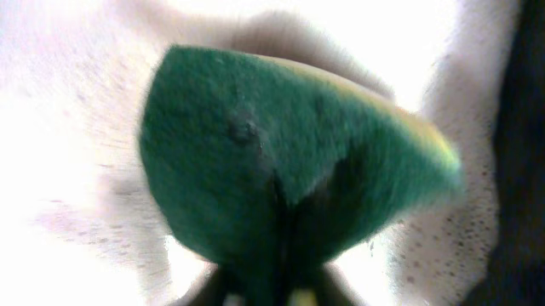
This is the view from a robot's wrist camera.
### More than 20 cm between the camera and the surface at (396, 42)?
No

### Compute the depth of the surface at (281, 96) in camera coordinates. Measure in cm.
8.8

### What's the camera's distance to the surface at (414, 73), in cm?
8.9

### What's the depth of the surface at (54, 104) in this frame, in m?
0.082

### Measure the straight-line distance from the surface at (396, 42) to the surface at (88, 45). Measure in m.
0.094

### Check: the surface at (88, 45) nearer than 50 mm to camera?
No

